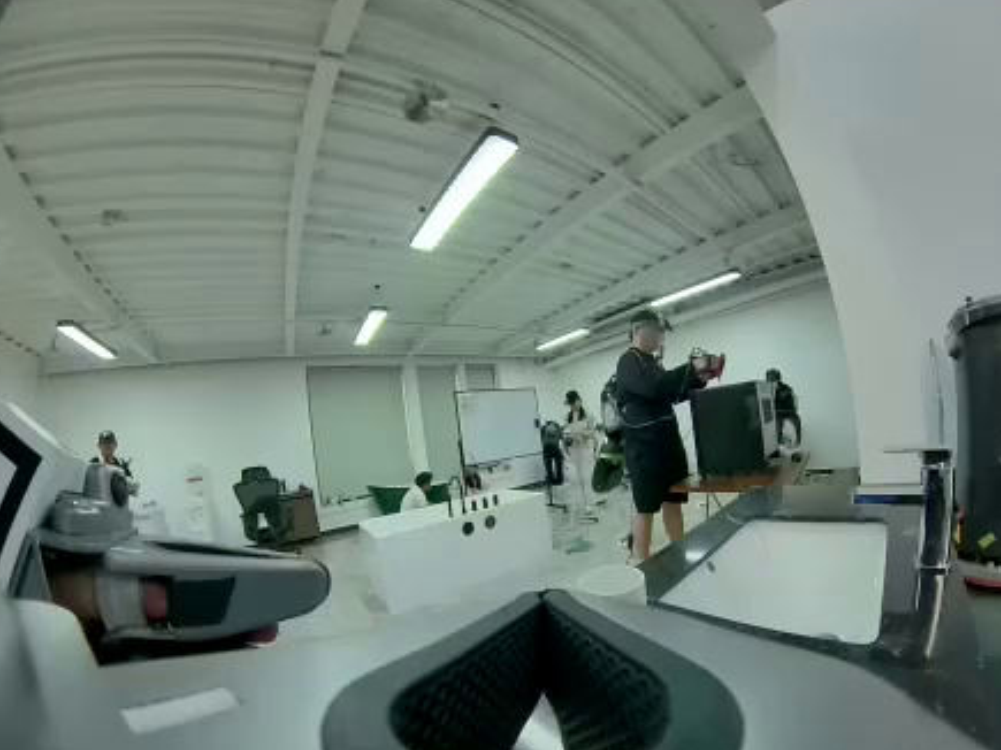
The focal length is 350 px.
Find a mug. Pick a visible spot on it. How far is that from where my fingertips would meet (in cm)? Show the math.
Where the fingertips would meet: pixel (529, 587), depth ~ 10.7 cm
Mug: pixel (613, 585), depth ~ 39.2 cm
Ahead = object depth - fingertip depth = 39.2 - 10.7 = 28.5 cm
Right of the fingertips ~ 8.1 cm
Down from the fingertips ~ 14.1 cm
Straight-line distance = sqrt(ahead**2 + right**2 + down**2) = sqrt(28.5**2 + 8.1**2 + 14.1**2) = 32.8 cm
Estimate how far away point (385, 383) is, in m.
5.336
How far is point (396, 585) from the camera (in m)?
2.299
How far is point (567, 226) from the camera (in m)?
2.713
